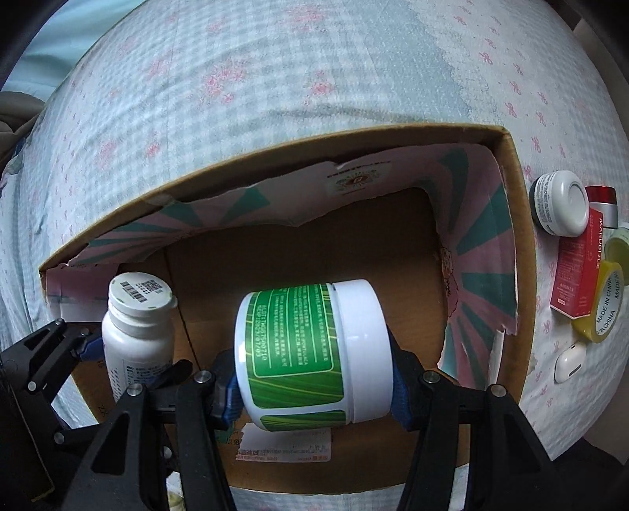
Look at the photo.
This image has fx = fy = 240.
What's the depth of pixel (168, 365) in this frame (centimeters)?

about 11.4cm

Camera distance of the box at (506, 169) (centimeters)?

about 6.3cm

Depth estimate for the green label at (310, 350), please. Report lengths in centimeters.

about 7.5cm

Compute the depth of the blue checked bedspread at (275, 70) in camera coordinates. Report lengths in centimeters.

about 14.7cm

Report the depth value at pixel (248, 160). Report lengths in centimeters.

about 7.0cm

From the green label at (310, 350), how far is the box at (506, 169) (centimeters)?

about 9.8cm

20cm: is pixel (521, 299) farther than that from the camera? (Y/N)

N

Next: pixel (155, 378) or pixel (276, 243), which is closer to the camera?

pixel (155, 378)

